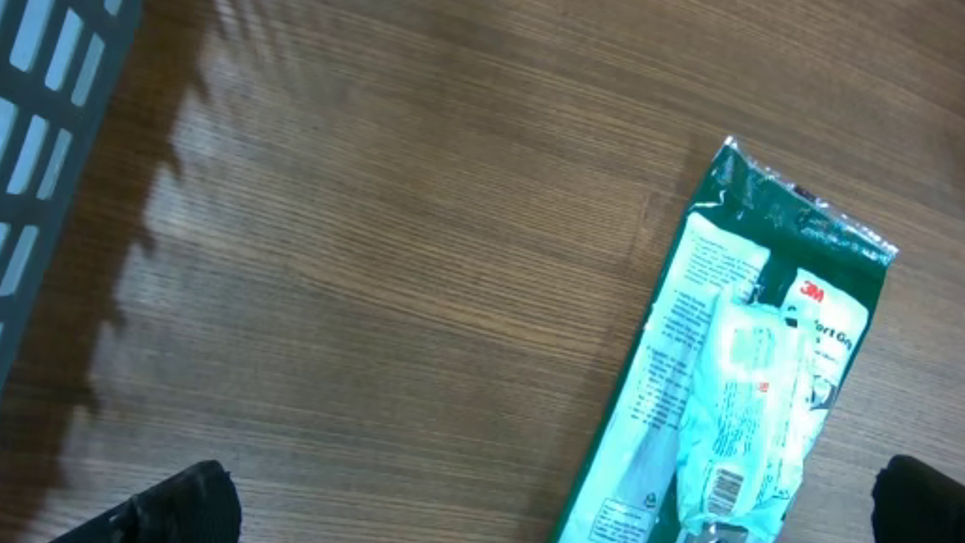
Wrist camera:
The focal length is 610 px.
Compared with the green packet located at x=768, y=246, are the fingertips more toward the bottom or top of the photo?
Bottom.

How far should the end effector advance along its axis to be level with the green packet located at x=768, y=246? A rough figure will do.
24 cm.

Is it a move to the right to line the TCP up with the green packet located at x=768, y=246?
Yes.

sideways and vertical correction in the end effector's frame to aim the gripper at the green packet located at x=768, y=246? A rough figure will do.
12 cm to the right / 6 cm down.

